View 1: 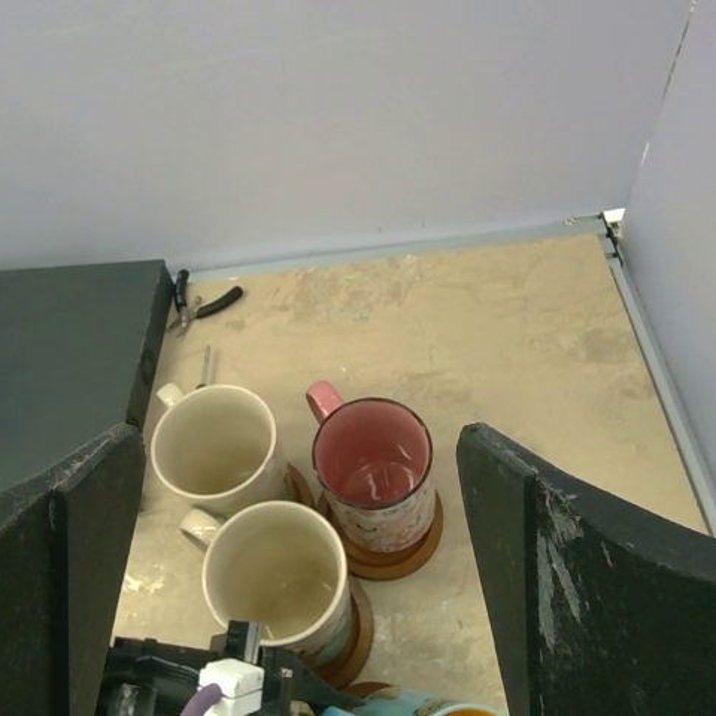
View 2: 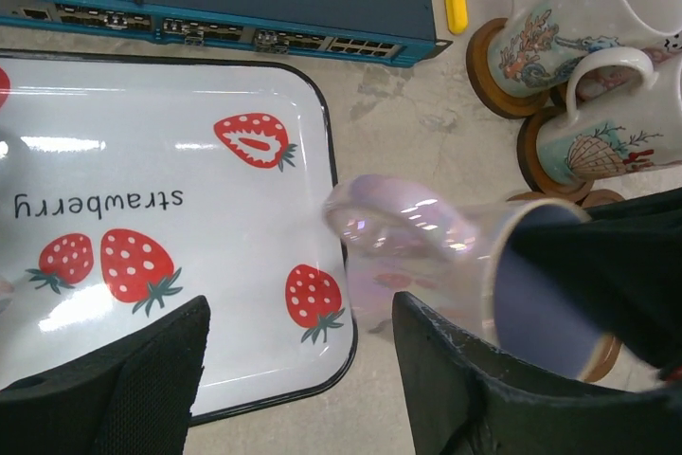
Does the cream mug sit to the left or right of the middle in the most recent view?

right

